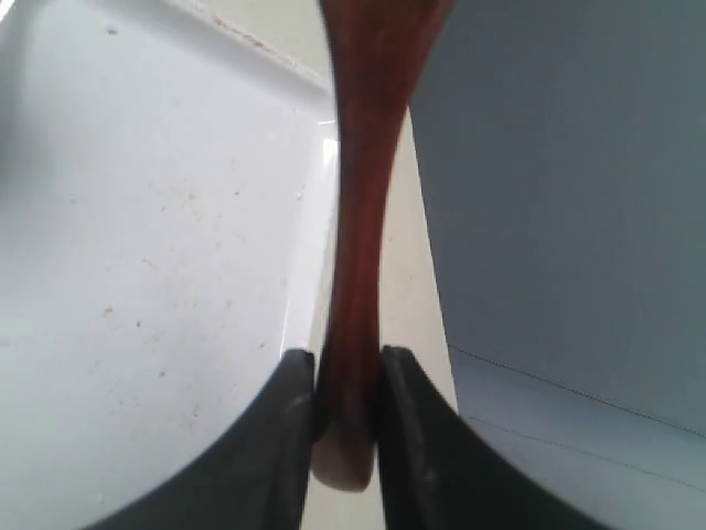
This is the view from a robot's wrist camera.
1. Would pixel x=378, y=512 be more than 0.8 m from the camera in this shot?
No.
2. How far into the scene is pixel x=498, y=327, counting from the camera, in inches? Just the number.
34.6
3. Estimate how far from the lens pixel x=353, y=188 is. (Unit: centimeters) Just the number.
9.4
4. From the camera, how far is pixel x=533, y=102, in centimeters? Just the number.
62.5
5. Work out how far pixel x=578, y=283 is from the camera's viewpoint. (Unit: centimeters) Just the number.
74.4
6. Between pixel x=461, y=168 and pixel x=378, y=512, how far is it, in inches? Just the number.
17.5
